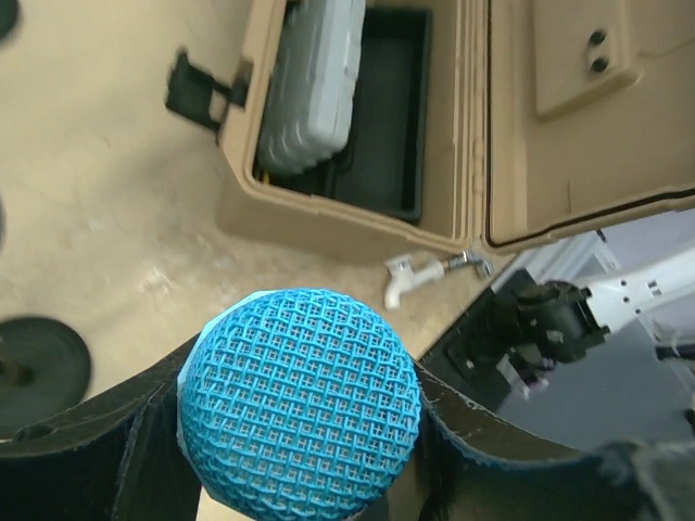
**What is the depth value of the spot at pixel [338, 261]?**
In this image, the depth of the spot at pixel [338, 261] is roughly 57.9 cm.

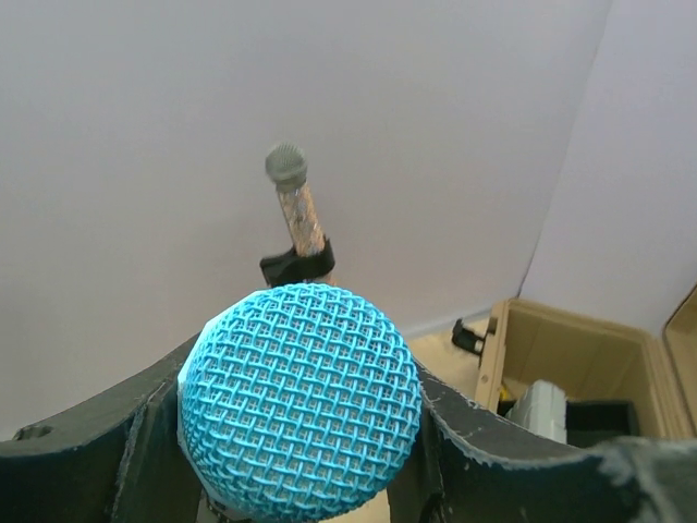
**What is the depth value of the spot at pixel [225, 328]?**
In this image, the depth of the spot at pixel [225, 328] is roughly 9.2 cm.

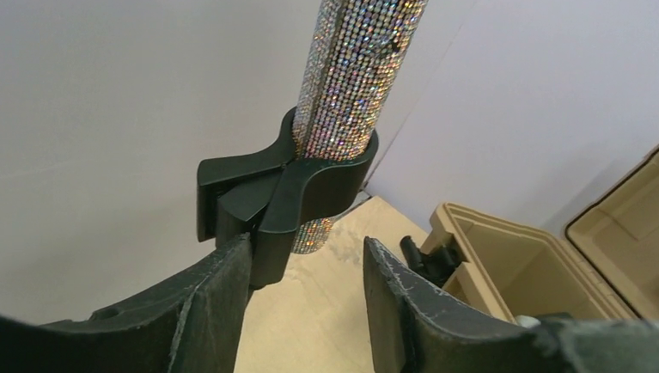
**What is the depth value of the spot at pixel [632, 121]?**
In this image, the depth of the spot at pixel [632, 121] is roughly 57.8 cm.

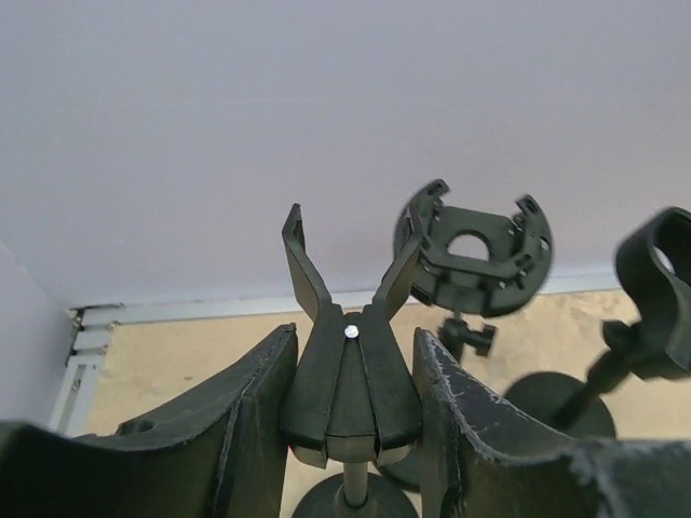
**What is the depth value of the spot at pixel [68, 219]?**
In this image, the depth of the spot at pixel [68, 219] is roughly 44.2 cm.

